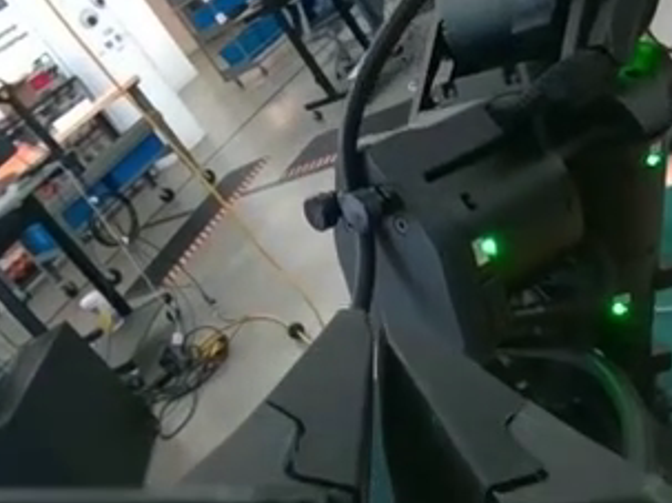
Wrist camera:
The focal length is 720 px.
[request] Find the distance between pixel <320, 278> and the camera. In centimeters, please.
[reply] 306.0 cm
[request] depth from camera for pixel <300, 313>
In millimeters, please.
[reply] 2899 mm
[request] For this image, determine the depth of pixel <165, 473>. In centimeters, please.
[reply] 255.4 cm
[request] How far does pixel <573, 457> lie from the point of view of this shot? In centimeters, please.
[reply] 6.5 cm
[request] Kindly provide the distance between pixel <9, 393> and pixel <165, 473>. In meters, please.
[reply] 0.604 m
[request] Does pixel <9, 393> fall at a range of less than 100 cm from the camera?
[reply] no
